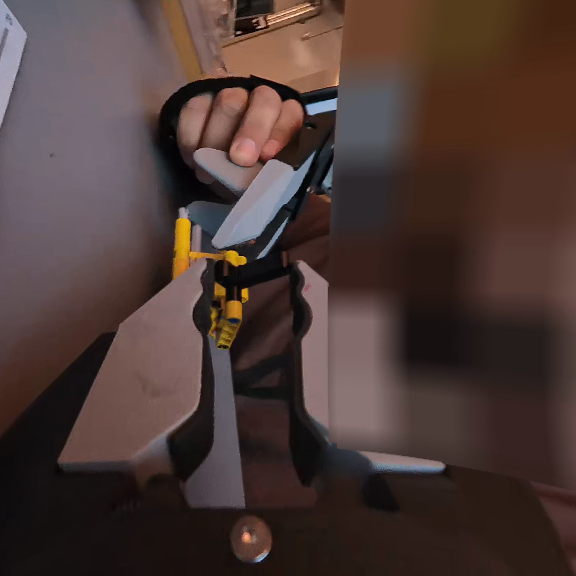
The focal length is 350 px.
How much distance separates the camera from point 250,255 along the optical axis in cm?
20.6

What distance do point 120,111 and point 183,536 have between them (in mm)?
232

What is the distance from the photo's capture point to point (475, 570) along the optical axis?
49 millimetres

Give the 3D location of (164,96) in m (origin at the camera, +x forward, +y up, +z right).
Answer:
(0.332, 0.187, -0.123)

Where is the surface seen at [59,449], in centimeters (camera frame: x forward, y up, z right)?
(6.1, -3.0, -4.3)

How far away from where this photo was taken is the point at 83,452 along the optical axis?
6.1 centimetres

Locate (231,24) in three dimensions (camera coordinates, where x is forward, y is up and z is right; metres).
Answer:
(0.685, 0.518, -0.117)

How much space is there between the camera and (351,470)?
6.5 cm

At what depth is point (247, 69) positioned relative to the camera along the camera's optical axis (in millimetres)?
4999

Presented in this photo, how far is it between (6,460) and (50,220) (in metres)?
0.084

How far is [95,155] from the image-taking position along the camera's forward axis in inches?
6.21

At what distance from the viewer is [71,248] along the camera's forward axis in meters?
0.121

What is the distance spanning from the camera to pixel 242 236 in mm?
171

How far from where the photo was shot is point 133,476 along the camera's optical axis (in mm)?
59
